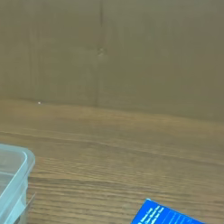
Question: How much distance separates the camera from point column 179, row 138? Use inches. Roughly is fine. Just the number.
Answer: 21

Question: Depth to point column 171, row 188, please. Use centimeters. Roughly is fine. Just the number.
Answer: 41

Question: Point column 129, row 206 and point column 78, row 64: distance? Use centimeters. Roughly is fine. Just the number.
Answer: 33

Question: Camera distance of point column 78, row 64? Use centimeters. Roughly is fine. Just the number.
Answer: 60

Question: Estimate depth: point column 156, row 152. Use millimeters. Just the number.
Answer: 494

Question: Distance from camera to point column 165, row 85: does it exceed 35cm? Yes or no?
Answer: yes

